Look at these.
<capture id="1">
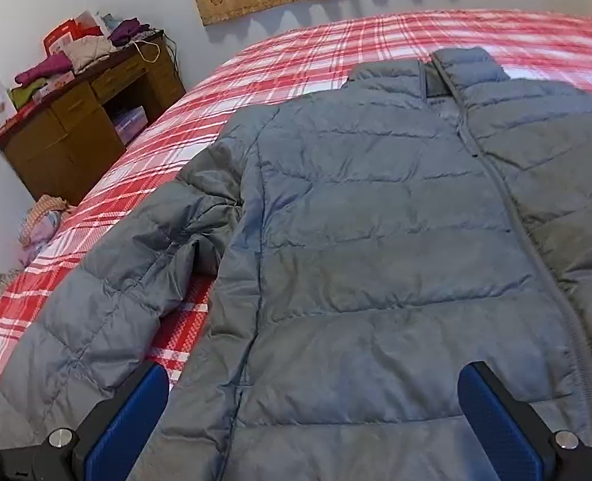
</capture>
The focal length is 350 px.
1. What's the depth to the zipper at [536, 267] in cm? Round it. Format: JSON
{"value_cm": 15}
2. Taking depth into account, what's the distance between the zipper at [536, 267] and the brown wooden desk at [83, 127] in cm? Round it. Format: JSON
{"value_cm": 169}
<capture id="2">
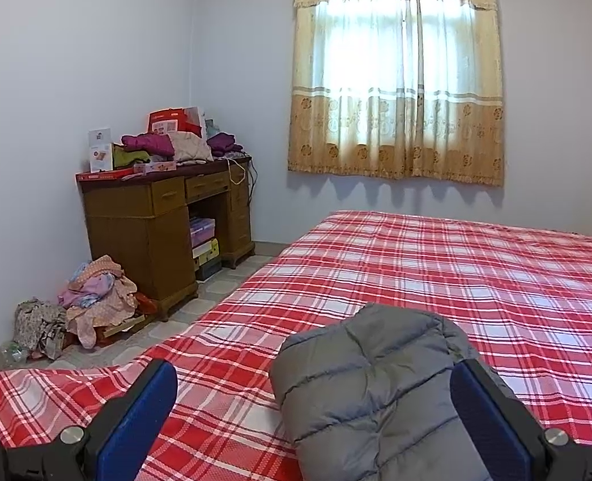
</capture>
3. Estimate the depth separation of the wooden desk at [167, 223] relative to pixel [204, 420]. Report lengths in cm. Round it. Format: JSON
{"value_cm": 127}
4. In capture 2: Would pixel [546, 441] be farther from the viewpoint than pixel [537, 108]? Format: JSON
{"value": false}
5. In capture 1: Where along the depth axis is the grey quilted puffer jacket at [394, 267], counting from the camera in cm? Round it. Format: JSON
{"value_cm": 17}
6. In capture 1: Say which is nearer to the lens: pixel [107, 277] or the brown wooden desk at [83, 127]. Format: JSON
{"value": "pixel [107, 277]"}
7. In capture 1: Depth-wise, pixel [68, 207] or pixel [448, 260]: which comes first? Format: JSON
{"value": "pixel [448, 260]"}
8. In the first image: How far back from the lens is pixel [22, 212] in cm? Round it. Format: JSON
{"value_cm": 143}
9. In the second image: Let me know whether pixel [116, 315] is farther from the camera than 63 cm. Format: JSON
{"value": true}
